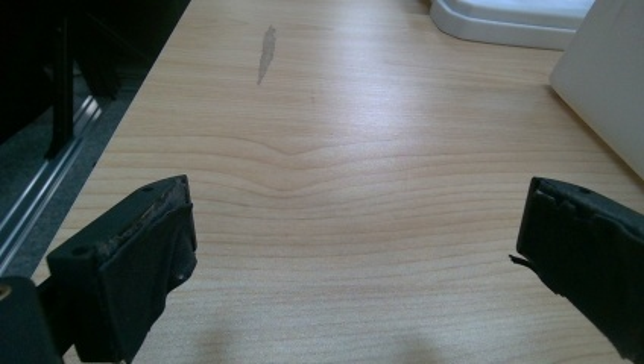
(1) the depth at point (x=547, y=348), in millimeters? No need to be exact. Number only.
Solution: 112
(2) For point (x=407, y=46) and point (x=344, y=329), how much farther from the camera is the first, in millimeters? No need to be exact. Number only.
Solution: 155
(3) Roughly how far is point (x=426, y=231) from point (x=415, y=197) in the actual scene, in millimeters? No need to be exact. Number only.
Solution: 19
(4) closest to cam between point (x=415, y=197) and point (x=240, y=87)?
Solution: point (x=415, y=197)
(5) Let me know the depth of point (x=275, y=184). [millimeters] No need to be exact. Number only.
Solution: 151
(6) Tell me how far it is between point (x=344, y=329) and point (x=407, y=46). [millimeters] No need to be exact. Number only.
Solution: 231
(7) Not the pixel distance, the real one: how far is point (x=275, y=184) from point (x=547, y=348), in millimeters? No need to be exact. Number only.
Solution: 120
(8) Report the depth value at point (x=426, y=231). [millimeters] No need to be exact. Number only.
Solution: 142
